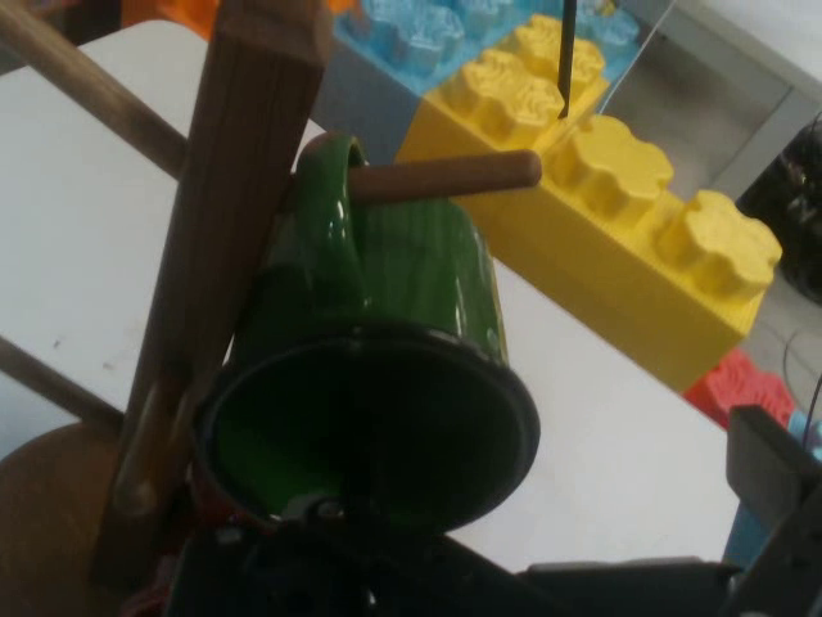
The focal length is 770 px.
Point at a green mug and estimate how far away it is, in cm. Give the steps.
Location: (369, 298)
Opposite edges: (247, 304), (537, 417)
Size in the image = √((537 - 247)² + (417 - 304)²) = 311 px
Real size ≈ 8.1 cm
Depth = focal length × real size / size in the image = 770 × 8.1 / 311 = 20.1 cm
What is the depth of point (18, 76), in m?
0.55
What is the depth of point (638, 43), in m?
1.15
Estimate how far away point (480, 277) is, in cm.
21.9
